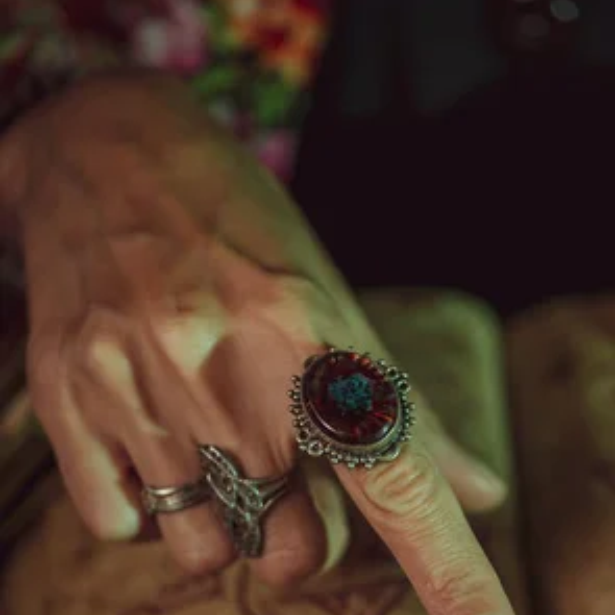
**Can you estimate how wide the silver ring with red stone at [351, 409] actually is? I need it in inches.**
1.0 inches

